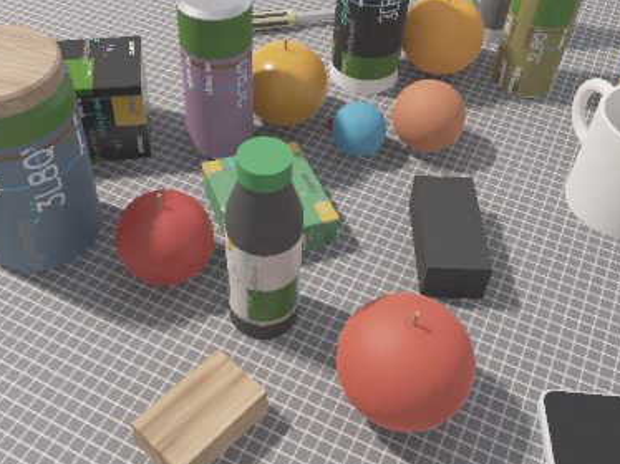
Q1. depth check: the spot at pixel (302, 82) vs the spot at pixel (267, 325), which is farther
[A] the spot at pixel (302, 82) [B] the spot at pixel (267, 325)
A1. [A] the spot at pixel (302, 82)

Q2. distance the spot at pixel (302, 82) and the spot at pixel (360, 37)
[A] 15.9cm [B] 7.4cm [C] 3.5cm
A2. [B] 7.4cm

Q3. Out of the spot at pixel (360, 37) and the spot at pixel (153, 14), which one is the farther away?
[A] the spot at pixel (360, 37) [B] the spot at pixel (153, 14)
A3. [B] the spot at pixel (153, 14)

Q4. How far does the camera sit from the spot at pixel (297, 163)?
[A] 91.5cm [B] 55.2cm [C] 33.3cm
A4. [B] 55.2cm

